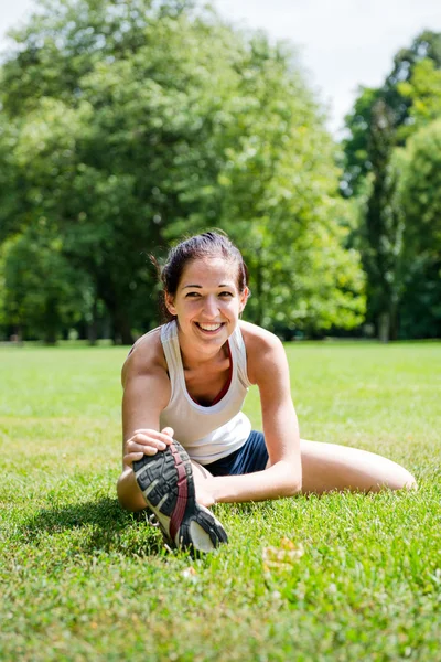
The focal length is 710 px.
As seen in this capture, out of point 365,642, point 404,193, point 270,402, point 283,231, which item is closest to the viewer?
point 365,642

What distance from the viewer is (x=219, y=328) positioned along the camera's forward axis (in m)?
3.60

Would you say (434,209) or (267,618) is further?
(434,209)

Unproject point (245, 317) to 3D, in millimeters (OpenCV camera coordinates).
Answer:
(1120, -622, 32031)

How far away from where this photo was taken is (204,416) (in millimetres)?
3789

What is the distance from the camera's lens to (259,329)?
3.86 metres

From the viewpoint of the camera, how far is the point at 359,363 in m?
16.2

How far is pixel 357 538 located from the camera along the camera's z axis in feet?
10.1

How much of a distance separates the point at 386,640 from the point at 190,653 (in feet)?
1.95

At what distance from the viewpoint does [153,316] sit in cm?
4034

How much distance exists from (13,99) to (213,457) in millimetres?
33952

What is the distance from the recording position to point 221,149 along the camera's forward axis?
30.5m

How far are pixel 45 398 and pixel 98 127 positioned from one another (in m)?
22.3

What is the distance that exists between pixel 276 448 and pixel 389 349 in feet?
73.0

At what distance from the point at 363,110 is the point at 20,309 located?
2839 centimetres

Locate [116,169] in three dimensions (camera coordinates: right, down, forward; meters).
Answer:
(-4.51, -6.98, 30.67)

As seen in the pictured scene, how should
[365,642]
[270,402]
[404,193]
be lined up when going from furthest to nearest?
[404,193] > [270,402] > [365,642]

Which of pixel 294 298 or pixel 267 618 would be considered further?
pixel 294 298

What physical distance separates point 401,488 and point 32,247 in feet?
96.1

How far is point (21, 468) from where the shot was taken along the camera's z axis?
5.33 metres

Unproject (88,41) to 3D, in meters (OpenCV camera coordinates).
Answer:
(-6.07, -13.34, 32.69)

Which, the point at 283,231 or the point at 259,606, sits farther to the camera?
the point at 283,231

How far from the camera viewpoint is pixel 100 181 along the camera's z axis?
30328mm
